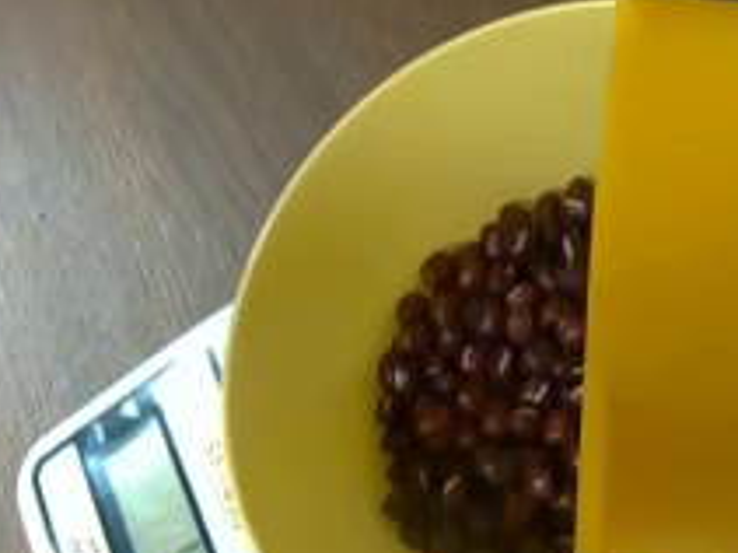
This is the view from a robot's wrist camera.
- Range to the bowl at pixel (320, 341)?
- 20.9 cm.
- Depth of the point at (320, 197) from the viewer?
- 20.6 cm.
- Estimate depth: the beans at pixel (487, 383).
- 20.7 cm.
- Distance of the point at (36, 36) from the lens?
- 36.9 cm.
- Which one is farther, camera-wise: the point at (417, 365) or the point at (103, 355)?
- The point at (103, 355).
